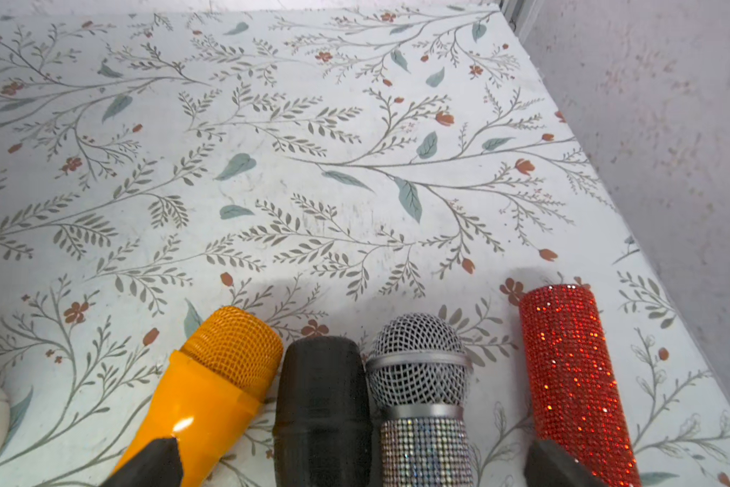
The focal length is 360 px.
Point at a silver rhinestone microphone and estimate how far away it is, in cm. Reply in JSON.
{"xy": [419, 365], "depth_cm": 16.3}
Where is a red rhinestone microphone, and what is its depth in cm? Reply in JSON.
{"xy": [578, 412], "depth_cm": 16.8}
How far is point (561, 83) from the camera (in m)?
0.384
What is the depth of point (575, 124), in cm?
37.0
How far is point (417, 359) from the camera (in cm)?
16.2
